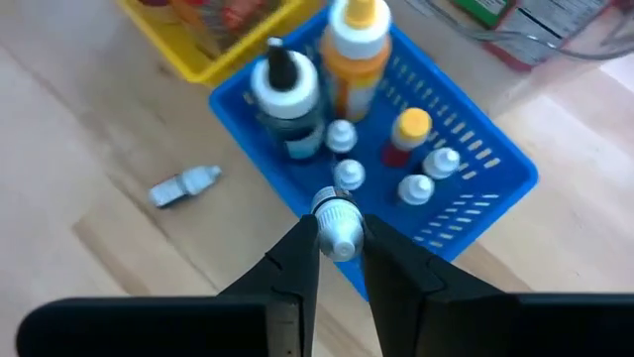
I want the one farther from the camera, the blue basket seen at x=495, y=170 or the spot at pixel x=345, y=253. the blue basket seen at x=495, y=170
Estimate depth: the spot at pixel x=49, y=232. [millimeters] 227 mm
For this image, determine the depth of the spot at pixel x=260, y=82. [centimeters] 13.8 cm
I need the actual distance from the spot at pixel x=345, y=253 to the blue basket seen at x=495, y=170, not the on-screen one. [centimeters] 13.7 cm
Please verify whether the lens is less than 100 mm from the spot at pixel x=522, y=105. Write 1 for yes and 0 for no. 0
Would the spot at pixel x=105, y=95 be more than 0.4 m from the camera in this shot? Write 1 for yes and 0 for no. 0
